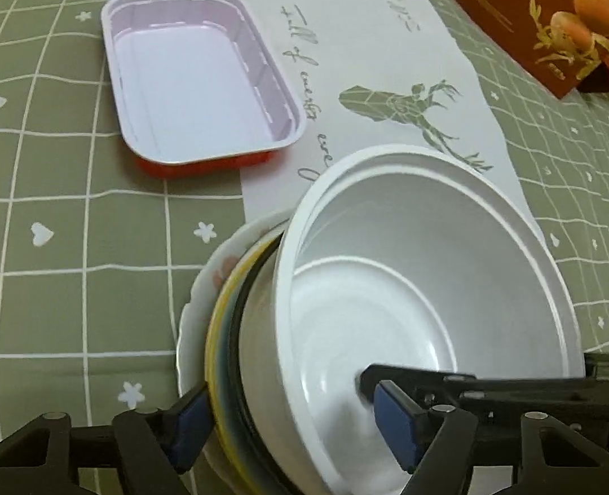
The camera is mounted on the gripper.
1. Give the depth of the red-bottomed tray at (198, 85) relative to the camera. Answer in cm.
26.8 centimetres.
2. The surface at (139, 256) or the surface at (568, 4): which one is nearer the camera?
The surface at (139, 256).
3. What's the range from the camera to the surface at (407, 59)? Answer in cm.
38.3 centimetres.
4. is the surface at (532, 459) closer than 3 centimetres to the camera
No.
